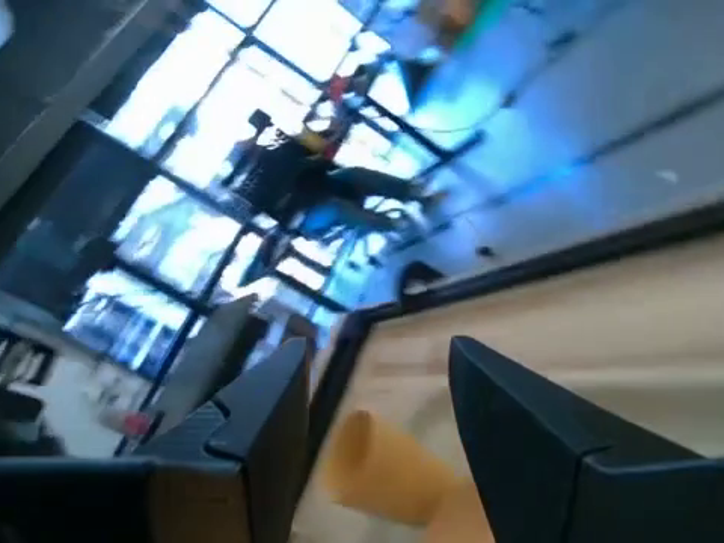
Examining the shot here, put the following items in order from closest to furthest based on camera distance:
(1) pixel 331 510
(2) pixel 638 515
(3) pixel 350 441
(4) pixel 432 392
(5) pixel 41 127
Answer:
(2) pixel 638 515
(3) pixel 350 441
(4) pixel 432 392
(1) pixel 331 510
(5) pixel 41 127

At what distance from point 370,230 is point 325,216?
34.8cm

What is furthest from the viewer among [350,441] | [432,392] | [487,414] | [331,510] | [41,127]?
[41,127]

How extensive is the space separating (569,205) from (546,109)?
0.910m

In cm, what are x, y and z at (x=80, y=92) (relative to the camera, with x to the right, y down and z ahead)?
(-195.3, -124.0, 327.8)

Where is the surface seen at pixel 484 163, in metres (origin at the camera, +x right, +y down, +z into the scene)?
(0.739, -0.652, 3.001)

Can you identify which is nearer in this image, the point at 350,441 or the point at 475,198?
the point at 350,441

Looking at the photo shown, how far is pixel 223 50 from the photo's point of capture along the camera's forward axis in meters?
3.784

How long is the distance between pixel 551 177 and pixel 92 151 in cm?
295.6

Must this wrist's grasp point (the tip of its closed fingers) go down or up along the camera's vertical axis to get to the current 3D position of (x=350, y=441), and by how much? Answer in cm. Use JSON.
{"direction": "down", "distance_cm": 13.5}

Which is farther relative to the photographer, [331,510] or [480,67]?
[480,67]

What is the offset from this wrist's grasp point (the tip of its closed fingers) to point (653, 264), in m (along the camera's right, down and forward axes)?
(0.221, -0.024, 0.279)

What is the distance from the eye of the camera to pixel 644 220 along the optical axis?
40.5cm

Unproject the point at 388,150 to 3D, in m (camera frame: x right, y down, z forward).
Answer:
(0.192, -0.905, 3.669)

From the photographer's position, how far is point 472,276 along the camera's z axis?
58.8 centimetres

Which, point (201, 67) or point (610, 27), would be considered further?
point (201, 67)

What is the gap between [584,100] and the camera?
241.8 cm

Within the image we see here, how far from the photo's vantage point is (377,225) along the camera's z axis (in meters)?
3.544

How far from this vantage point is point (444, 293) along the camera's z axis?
62.6 cm

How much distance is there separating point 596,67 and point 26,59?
11.511 feet

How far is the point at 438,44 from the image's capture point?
3.955 metres

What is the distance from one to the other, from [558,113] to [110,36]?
10.132 feet

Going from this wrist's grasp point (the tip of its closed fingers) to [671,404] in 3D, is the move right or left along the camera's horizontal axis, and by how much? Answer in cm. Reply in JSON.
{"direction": "right", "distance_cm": 19.0}

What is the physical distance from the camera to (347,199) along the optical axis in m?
3.431

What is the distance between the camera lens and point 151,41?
3.572m

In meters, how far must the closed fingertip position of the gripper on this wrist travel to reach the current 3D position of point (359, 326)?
0.689

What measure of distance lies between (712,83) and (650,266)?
1.790 meters
